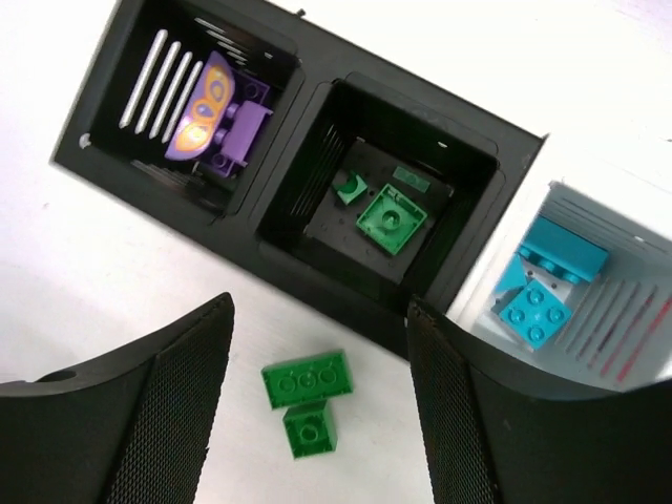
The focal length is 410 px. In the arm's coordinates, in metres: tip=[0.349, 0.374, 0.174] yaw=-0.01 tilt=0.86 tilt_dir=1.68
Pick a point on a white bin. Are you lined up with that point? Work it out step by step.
White bin: at (630, 210)
Where the gripper would land if lowered vertically: (330, 294)
Error right in the picture ~ 0.118 m
Error up in the picture ~ 0.035 m
Picture right, in the arm's axes = (cos(yaw), sin(yaw)) = (cos(-0.01), sin(-0.01)) = (1.000, -0.010)
Picture up, in the arm's axes = (-sin(yaw), cos(yaw)) = (0.010, 1.000)
Move = error right * picture right + error up * picture up = 0.118 * (1.000, -0.010) + 0.035 * (0.010, 1.000) = (0.118, 0.034) m
Goal = tip + move = (0.349, 0.374) + (0.118, 0.034) = (0.467, 0.408) m
Distance to move = sqrt(0.118**2 + 0.034**2) = 0.123 m
Lined up (within 0.02 m)? 0.123 >= 0.02, so no
